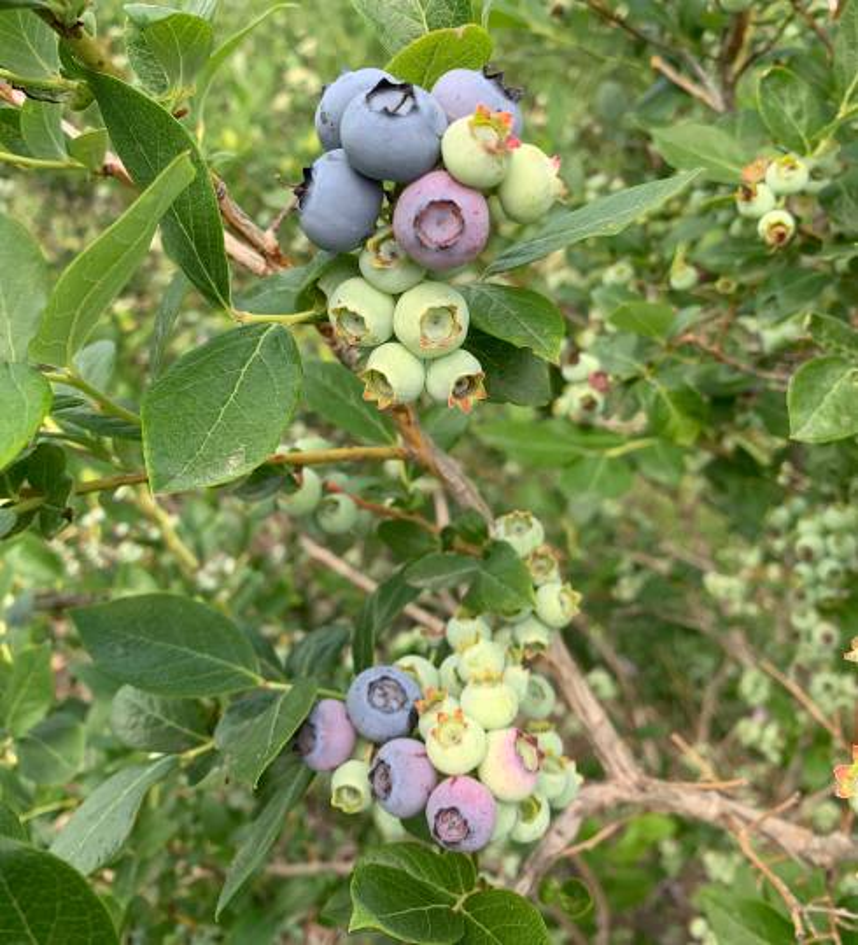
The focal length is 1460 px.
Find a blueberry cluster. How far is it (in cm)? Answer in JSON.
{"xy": [415, 219], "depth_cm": 21.8}
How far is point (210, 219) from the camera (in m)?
0.231
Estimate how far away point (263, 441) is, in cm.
22.3
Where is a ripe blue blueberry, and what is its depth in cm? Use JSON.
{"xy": [393, 132], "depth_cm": 21.5}
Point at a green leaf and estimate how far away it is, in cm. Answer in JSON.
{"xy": [147, 161], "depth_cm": 22.4}
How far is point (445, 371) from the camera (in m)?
0.237
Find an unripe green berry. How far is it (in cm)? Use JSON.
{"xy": [478, 147], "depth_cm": 21.7}
